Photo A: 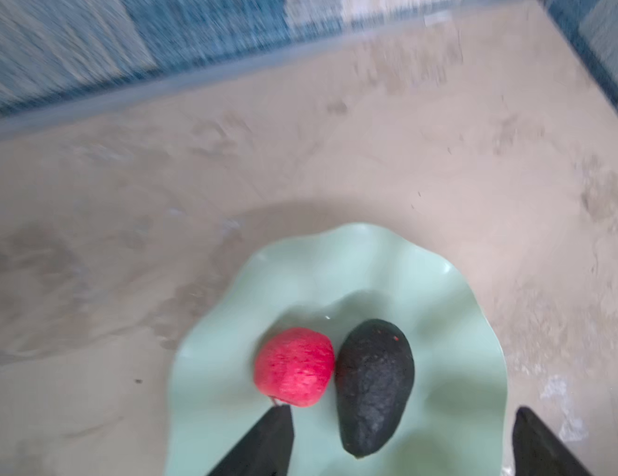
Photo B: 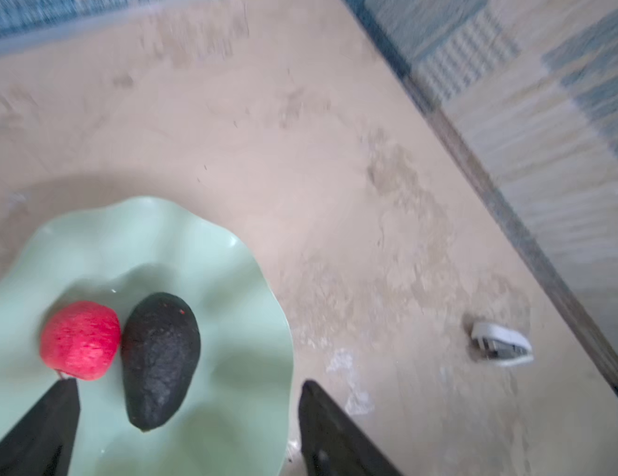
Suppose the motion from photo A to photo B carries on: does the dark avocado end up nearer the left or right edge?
left
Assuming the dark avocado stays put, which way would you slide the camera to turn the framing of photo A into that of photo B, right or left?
right
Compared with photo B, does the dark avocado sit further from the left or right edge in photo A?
left
